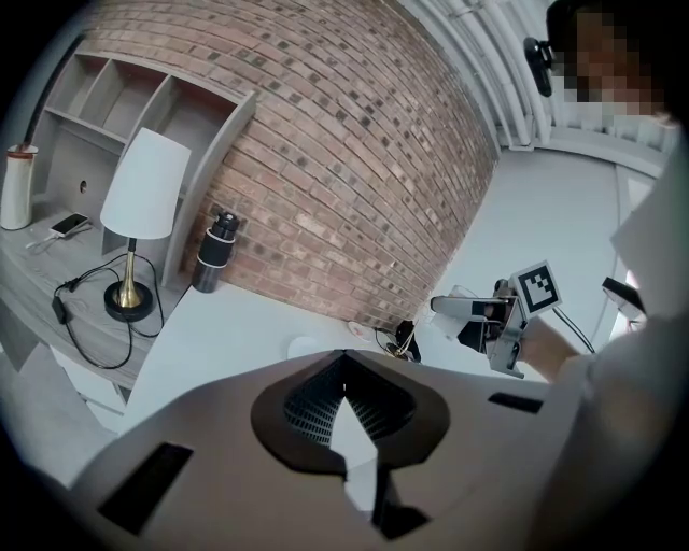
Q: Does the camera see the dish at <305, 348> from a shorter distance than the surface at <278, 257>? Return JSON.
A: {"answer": true}
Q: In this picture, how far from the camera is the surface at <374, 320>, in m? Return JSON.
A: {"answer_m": 0.976}
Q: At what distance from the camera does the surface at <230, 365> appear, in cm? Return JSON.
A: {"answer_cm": 29.1}
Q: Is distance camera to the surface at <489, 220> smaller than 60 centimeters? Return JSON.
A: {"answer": false}
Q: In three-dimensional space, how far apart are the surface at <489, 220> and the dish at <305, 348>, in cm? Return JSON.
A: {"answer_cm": 147.5}
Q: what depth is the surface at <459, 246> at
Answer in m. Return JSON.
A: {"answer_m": 1.077}
